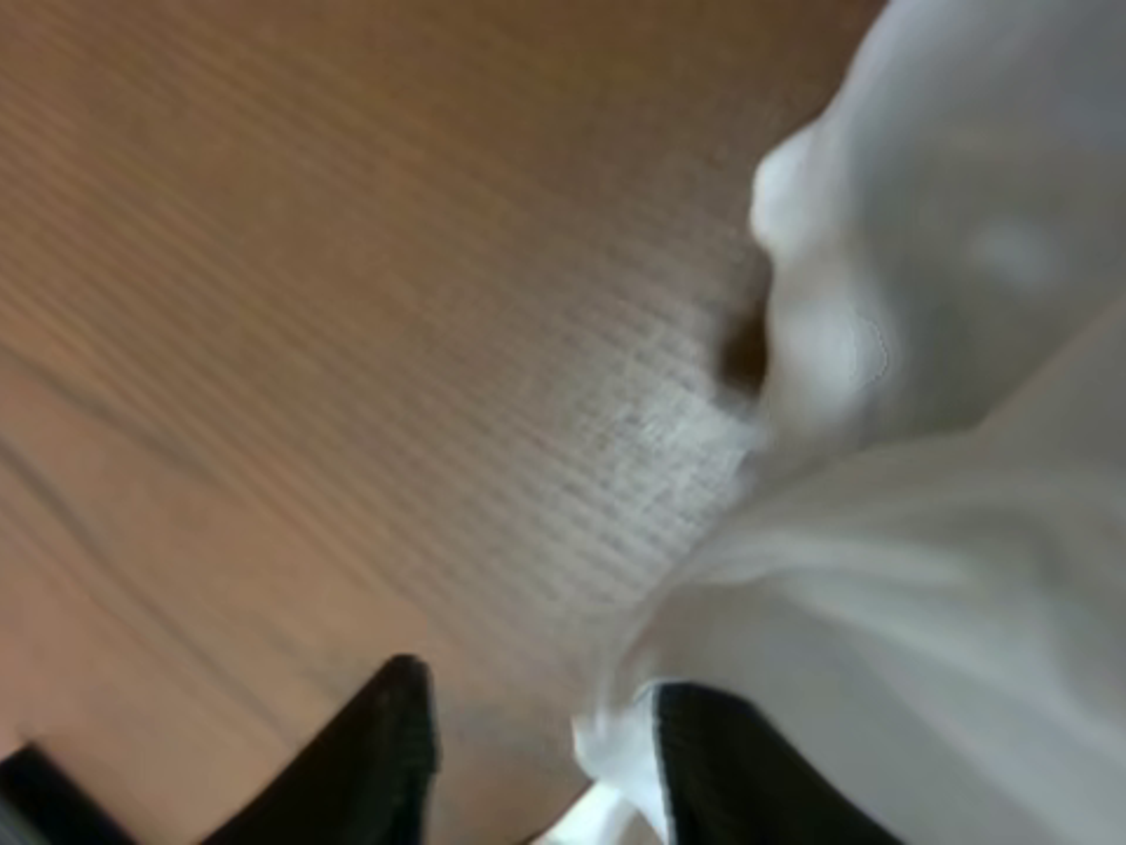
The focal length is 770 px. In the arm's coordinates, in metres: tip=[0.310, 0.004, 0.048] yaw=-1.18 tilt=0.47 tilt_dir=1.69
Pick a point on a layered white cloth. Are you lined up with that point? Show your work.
Layered white cloth: pixel (1089, 301)
Going straight down, the gripper lands at: (677, 510)
Gap right in the image: about 0.056 m
Gap up in the image: about 0.045 m
Image right, in the arm's axes = (cos(yaw), sin(yaw)) = (cos(-1.18), sin(-1.18)) = (0.381, -0.925)
Image up, in the arm's axes = (-sin(yaw), cos(yaw)) = (0.925, 0.381)
Move = gap right * image right + gap up * image up = 0.056 * (0.381, -0.925) + 0.045 * (0.925, 0.381) = (0.063, -0.035) m
Goal = tip + move = (0.310, 0.004) + (0.063, -0.035) = (0.373, -0.031) m
Length of the move = sqrt(0.063^2 + (-0.035)^2) = 0.072 m
Lined up (within 0.02 m)? 0.072 >= 0.02, so no
